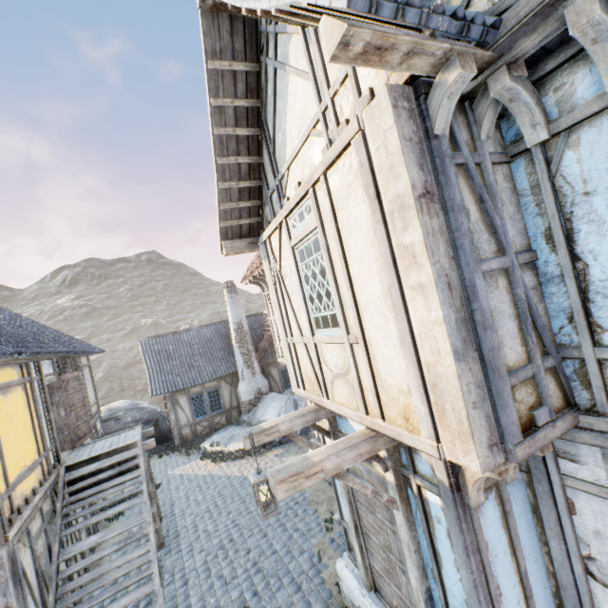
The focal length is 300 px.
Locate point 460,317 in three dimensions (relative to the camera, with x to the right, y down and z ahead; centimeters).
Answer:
(119, 11, 232)

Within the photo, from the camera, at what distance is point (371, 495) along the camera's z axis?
3.33m

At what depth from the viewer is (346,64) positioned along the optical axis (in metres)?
1.93

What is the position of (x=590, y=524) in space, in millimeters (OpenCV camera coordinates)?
(2552, 1968, 2709)

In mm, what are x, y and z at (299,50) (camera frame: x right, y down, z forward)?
(-52, -3061, 3676)

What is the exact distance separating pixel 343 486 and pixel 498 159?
15.6ft

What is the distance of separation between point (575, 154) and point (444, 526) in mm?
3504

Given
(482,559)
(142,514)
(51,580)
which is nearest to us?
(482,559)

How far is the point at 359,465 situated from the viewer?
4.35 meters

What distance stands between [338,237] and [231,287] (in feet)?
47.6

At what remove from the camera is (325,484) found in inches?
380

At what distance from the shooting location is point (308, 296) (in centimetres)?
438

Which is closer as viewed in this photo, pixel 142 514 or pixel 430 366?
pixel 430 366

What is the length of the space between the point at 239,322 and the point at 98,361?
155 ft

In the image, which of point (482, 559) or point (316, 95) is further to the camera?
point (316, 95)

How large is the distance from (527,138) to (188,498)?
13.0 m

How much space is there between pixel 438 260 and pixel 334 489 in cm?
482

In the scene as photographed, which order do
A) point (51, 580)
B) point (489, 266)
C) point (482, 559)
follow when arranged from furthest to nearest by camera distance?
point (51, 580)
point (482, 559)
point (489, 266)

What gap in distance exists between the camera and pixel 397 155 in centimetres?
235

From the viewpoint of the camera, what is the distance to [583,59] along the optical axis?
2189 mm

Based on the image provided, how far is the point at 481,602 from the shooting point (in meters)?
2.77

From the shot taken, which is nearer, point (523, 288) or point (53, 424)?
point (523, 288)

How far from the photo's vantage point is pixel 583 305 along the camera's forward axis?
2439 mm
